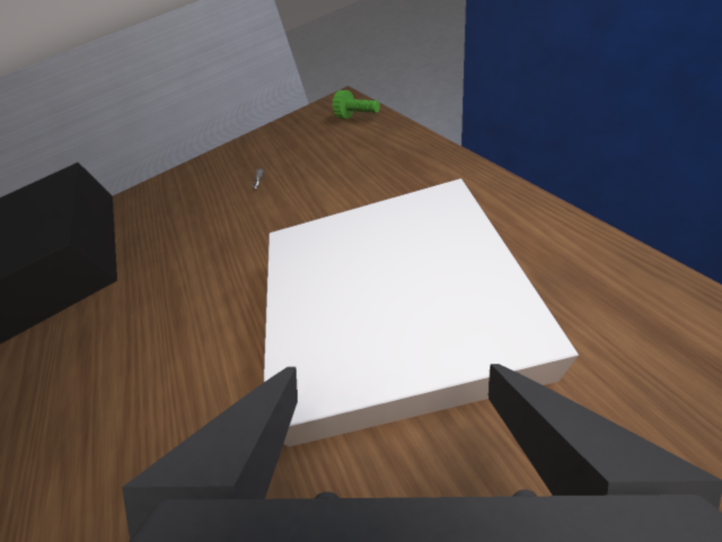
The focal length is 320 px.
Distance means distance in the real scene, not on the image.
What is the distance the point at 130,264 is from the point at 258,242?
16.7 cm

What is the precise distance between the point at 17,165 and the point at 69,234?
1.929 feet

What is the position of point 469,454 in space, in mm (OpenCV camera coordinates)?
(65, 110, 188)

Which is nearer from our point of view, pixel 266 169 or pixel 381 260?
pixel 381 260

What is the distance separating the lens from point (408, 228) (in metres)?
0.256

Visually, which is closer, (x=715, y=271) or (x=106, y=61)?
(x=715, y=271)

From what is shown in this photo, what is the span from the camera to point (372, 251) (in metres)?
0.249

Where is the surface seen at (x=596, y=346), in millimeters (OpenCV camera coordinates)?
(157, 50, 211)

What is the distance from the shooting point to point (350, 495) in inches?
7.42

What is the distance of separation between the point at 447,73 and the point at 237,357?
2.590 m

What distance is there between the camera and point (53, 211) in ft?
1.216

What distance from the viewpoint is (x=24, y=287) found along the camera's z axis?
12.59 inches

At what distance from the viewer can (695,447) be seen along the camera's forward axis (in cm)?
16.9

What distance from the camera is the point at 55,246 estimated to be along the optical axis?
1.048ft

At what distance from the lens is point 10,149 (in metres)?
0.658

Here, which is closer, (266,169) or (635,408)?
(635,408)

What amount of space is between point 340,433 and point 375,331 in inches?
2.80

